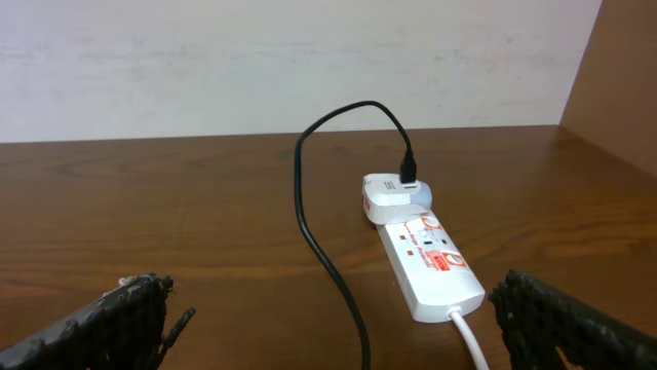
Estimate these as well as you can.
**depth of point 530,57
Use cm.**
60.4 centimeters

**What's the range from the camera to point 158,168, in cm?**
51.0 centimeters

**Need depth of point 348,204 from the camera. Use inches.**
16.6 inches

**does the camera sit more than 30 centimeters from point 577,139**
yep

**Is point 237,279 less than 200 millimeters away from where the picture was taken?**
nope

